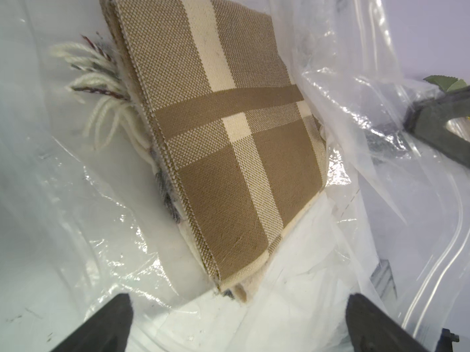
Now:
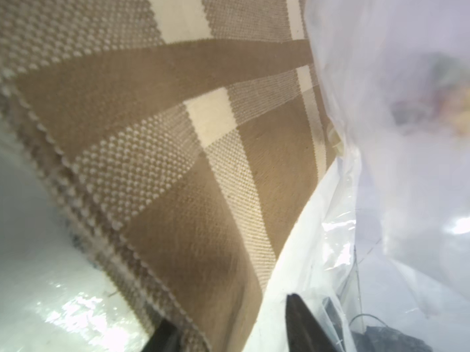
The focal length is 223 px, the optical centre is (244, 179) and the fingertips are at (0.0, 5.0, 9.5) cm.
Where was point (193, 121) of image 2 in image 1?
[226, 128]
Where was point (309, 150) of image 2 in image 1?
[310, 157]
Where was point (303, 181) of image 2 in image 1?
[307, 178]
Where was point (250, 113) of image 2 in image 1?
[261, 127]
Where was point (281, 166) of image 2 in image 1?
[285, 163]
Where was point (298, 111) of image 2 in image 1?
[299, 130]
